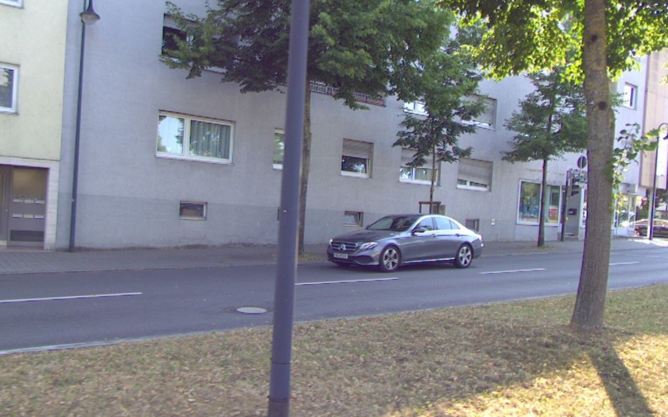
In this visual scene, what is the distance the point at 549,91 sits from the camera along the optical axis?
26.3 meters

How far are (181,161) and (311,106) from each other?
5.51m

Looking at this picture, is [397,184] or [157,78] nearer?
[157,78]

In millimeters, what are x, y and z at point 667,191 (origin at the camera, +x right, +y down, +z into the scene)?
(31332, -1501, 59466)

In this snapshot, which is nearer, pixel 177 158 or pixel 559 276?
pixel 559 276

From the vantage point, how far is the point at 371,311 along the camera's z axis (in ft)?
24.2

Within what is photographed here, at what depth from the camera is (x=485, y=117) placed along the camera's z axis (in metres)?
27.3

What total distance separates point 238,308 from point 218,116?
1099 cm

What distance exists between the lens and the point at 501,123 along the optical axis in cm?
2793

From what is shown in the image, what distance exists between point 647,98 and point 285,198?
39501 millimetres

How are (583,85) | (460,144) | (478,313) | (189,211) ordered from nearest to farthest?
(583,85), (478,313), (189,211), (460,144)

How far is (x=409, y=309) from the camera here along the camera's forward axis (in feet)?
25.1

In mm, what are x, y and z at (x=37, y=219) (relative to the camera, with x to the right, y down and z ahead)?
(-8490, 308, 15492)

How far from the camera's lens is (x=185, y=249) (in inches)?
629

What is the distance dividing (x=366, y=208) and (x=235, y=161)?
20.2 ft

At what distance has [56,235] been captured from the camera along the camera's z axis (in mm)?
14695

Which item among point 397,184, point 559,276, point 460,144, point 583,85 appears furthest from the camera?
point 460,144

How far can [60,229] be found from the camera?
48.4 feet

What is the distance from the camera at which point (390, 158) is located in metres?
23.2

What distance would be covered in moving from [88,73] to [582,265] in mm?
13219

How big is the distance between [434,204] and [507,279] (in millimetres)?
8521

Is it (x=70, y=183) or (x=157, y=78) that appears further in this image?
(x=157, y=78)

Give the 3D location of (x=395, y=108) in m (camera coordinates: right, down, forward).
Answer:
(2.38, -3.83, 23.23)
